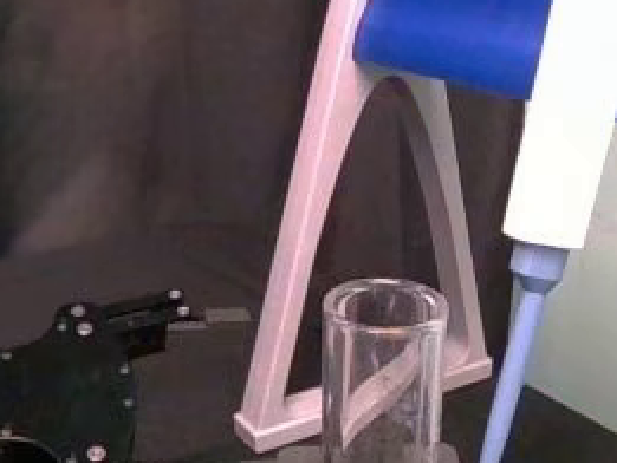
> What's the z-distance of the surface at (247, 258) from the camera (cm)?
76.7 cm
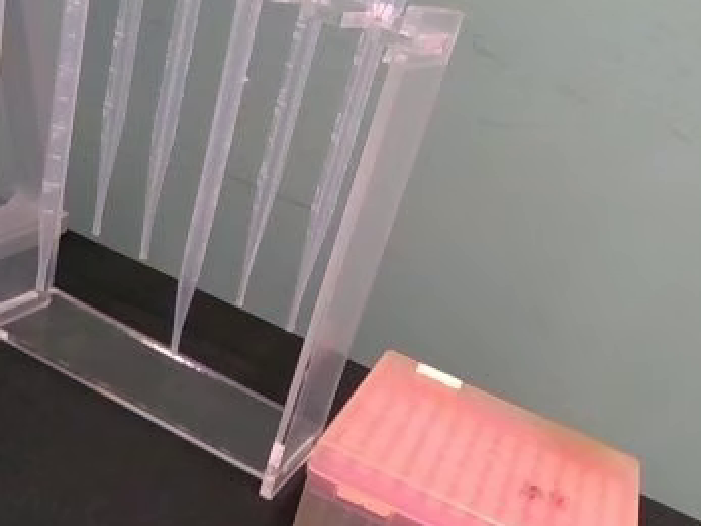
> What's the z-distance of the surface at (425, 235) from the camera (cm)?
72.1 cm
